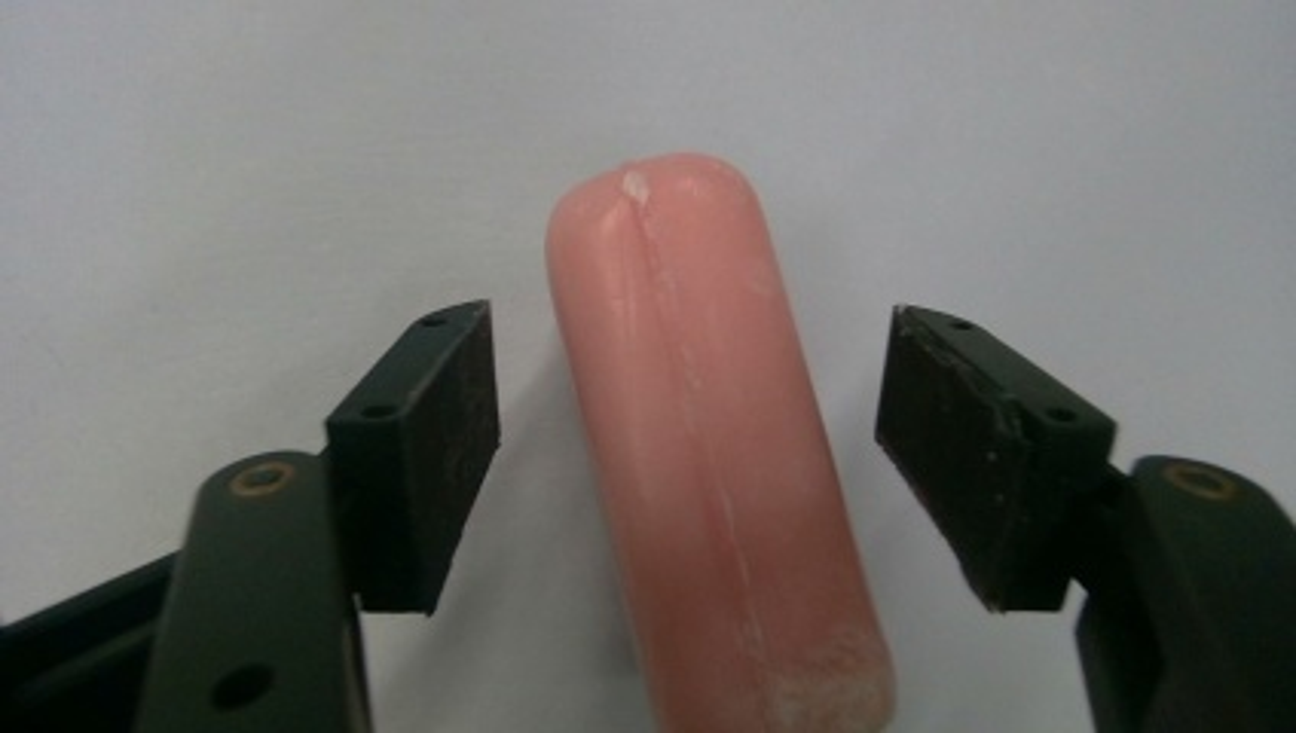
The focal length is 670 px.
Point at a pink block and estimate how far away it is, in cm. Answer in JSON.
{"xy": [762, 649], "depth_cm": 7.6}
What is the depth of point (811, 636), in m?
0.08
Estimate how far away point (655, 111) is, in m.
0.14
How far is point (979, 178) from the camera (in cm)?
14.7
